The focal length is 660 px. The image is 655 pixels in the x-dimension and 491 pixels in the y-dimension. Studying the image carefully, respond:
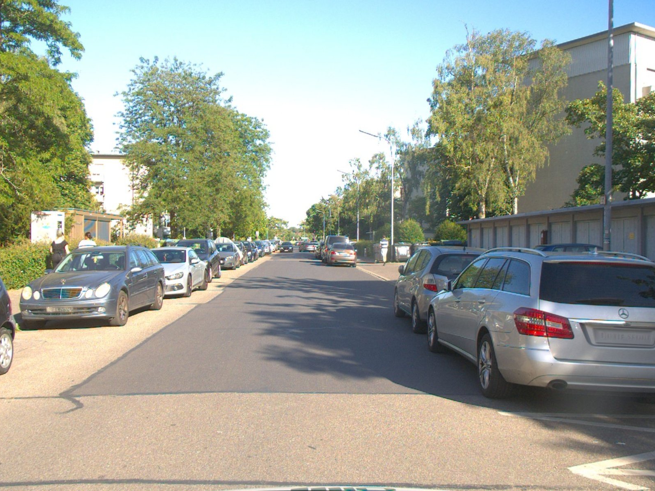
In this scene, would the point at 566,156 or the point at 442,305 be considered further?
the point at 566,156

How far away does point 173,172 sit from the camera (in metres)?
57.1

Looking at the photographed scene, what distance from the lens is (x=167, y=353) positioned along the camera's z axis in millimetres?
9150

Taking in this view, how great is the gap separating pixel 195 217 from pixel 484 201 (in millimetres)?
25604

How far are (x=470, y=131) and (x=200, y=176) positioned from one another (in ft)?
87.7

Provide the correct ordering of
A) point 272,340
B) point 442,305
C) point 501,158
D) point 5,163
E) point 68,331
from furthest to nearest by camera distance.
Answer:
1. point 501,158
2. point 5,163
3. point 68,331
4. point 272,340
5. point 442,305

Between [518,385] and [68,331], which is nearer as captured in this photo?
[518,385]

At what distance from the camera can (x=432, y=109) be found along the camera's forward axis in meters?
51.9

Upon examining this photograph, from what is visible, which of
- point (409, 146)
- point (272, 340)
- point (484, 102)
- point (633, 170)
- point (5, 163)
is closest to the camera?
point (272, 340)

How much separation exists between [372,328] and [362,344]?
2.08 metres

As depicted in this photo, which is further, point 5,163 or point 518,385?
point 5,163

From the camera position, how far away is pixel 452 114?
4766 centimetres

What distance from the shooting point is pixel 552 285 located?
601 cm

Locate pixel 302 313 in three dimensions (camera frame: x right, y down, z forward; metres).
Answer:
(-0.54, 1.41, 14.35)

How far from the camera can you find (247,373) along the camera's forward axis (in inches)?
303

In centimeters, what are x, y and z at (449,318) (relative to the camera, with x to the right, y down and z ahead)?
(163, 94, 894)

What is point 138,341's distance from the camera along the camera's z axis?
10495 mm

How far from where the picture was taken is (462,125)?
47011 mm

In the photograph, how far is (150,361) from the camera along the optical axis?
851 cm

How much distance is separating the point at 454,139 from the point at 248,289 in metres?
29.4

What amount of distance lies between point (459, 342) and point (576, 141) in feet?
158

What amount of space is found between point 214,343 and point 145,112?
57.6 meters

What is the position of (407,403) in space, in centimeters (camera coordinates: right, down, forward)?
(77, 146, 645)
